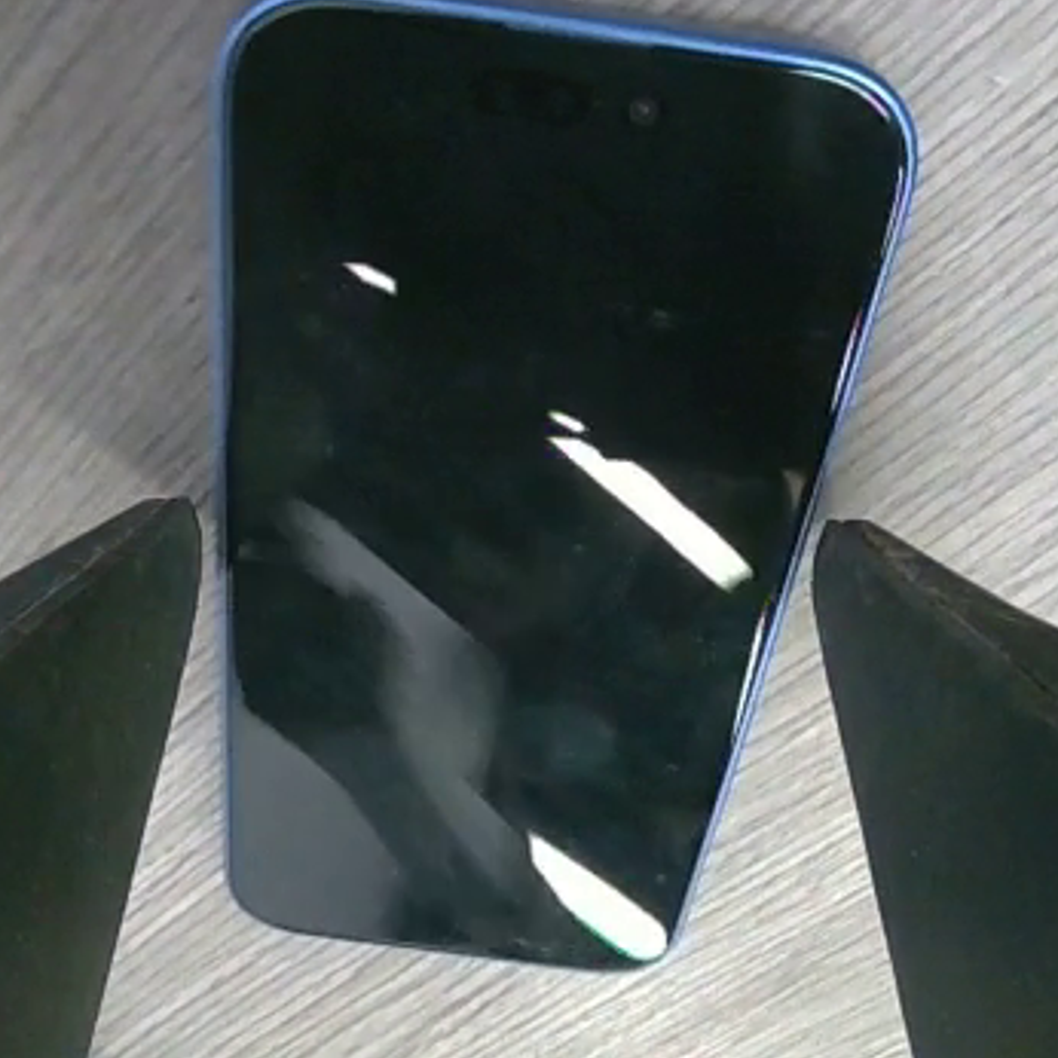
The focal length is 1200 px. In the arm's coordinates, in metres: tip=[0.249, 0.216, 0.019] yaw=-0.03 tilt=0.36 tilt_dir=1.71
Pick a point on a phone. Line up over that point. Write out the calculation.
Phone: at (558, 258)
Where the gripper would land: (504, 535)
Error right in the image ≈ 0.006 m
Error up in the image ≈ 0.038 m
Image right, in the arm's axes = (cos(yaw), sin(yaw)) = (cos(-0.03), sin(-0.03)) = (1.000, -0.030)
Image up, in the arm's axes = (-sin(yaw), cos(yaw)) = (0.030, 1.000)
Move = error right * image right + error up * image up = 0.006 * (1.000, -0.030) + 0.038 * (0.030, 1.000) = (0.007, 0.038) m
Target = tip + move = (0.249, 0.216) + (0.007, 0.038) = (0.256, 0.254) m
Distance to move = sqrt(0.007^2 + 0.038^2) = 0.039 m
Lined up before moving (within 0.02 m)? 0.039 >= 0.02, so no
